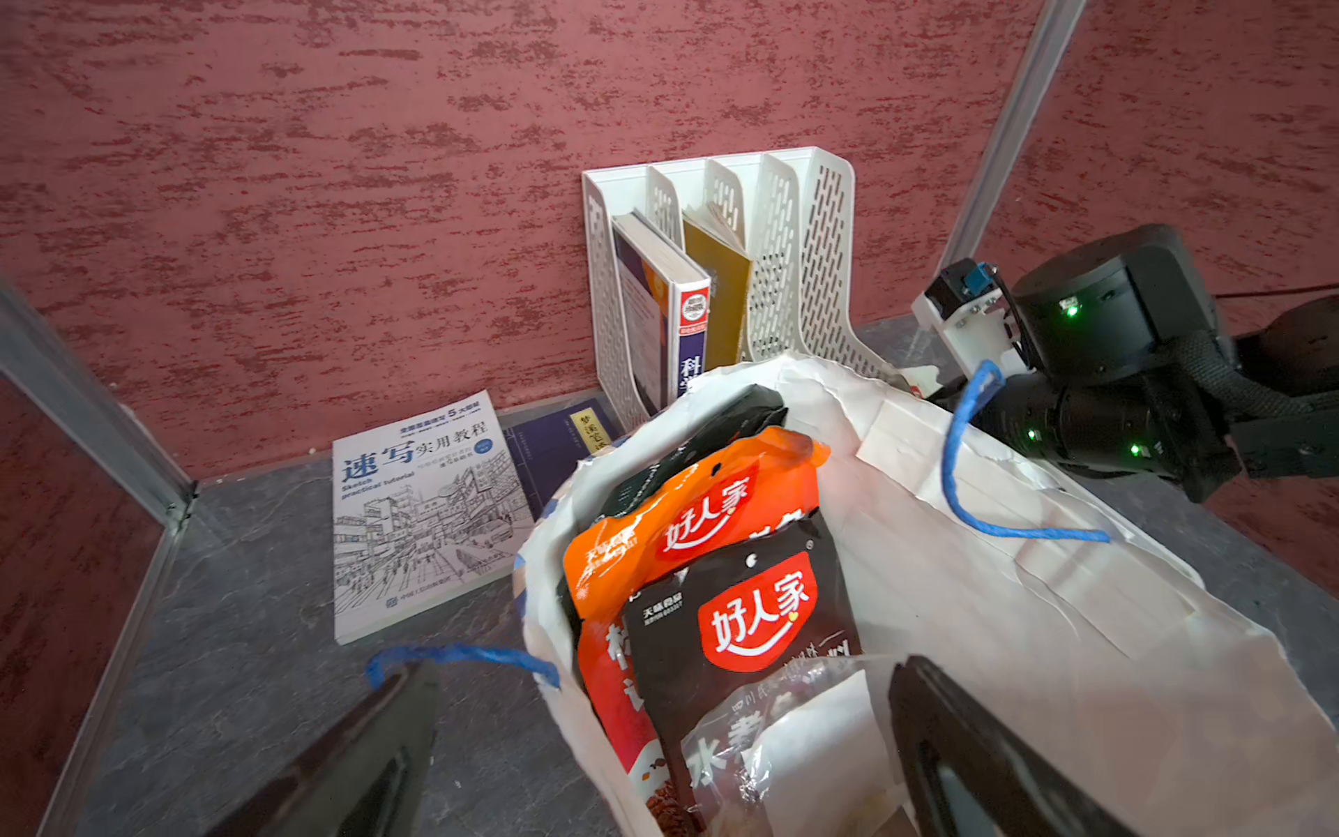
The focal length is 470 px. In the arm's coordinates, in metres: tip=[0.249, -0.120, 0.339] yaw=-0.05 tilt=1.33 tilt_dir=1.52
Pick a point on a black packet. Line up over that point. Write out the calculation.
Black packet: pixel (708, 646)
Spot straight below the gripper: below the image
Error right in the image: about 0.032 m
Error up in the image: about 0.089 m
Image right, in the arm's axes = (cos(yaw), sin(yaw)) = (cos(-0.05), sin(-0.05)) = (0.999, -0.050)
Image up, in the arm's axes = (-sin(yaw), cos(yaw)) = (0.050, 0.999)
Move = error right * image right + error up * image up = 0.032 * (0.999, -0.050) + 0.089 * (0.050, 0.999) = (0.036, 0.087) m
New position = tip + move = (0.249, -0.120) + (0.036, 0.087) = (0.285, -0.033) m
Length of the move = sqrt(0.036^2 + 0.087^2) = 0.094 m
Lined up before the move (within 0.02 m)? 0.094 >= 0.02, so no
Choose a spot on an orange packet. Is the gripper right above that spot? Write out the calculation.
Orange packet: pixel (750, 489)
Spot straight below the gripper: below the image
Error right in the image: about 0.058 m
Error up in the image: about 0.158 m
Image right, in the arm's axes = (cos(yaw), sin(yaw)) = (cos(-0.05), sin(-0.05)) = (0.999, -0.050)
Image up, in the arm's axes = (-sin(yaw), cos(yaw)) = (0.050, 0.999)
Move = error right * image right + error up * image up = 0.058 * (0.999, -0.050) + 0.158 * (0.050, 0.999) = (0.066, 0.155) m
New position = tip + move = (0.249, -0.120) + (0.066, 0.155) = (0.315, 0.035) m
Length of the move = sqrt(0.066^2 + 0.155^2) = 0.168 m
Lined up (within 0.02 m)? 0.168 >= 0.02, so no
